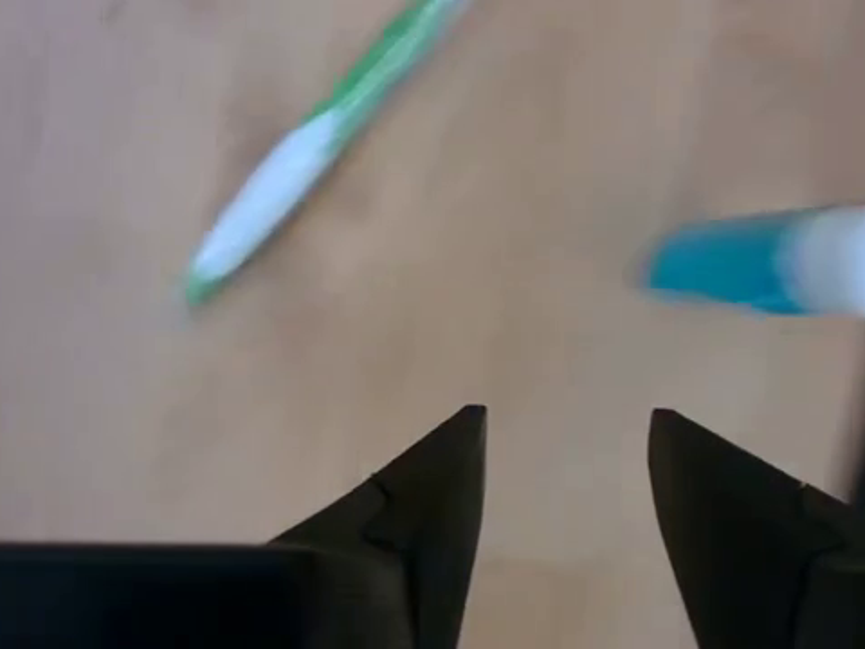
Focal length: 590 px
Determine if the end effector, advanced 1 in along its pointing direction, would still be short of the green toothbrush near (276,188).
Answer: Yes.
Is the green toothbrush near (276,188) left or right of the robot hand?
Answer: Left.
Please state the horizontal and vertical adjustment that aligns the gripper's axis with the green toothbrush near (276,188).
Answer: 3.0 in left; 1.5 in up.
